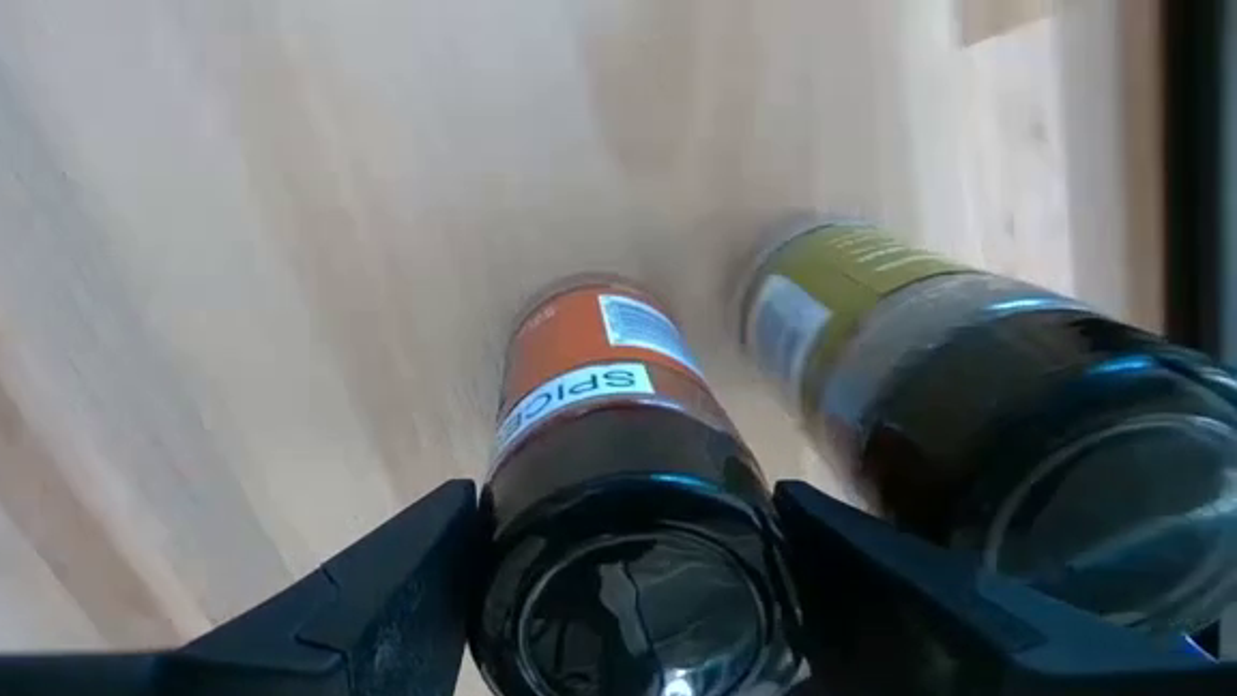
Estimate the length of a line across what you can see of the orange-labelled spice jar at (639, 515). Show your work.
Real span: about 3.6 cm
Edges: (488, 556), (762, 483)
Span in the image = sqrt((762 - 488)^2 + (556 - 483)^2) = 284 px
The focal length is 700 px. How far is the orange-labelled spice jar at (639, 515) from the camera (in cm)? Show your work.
Depth = focal length * real span / span in the image = 700 * 3.6 / 284 = 8.9 cm
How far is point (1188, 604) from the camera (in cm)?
8.6
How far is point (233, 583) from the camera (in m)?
0.26
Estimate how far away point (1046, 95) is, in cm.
20.3
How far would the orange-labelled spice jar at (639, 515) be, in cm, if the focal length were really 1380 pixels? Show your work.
Depth = focal length * real span / span in the image = 1380 * 3.6 / 284 = 17.5 cm
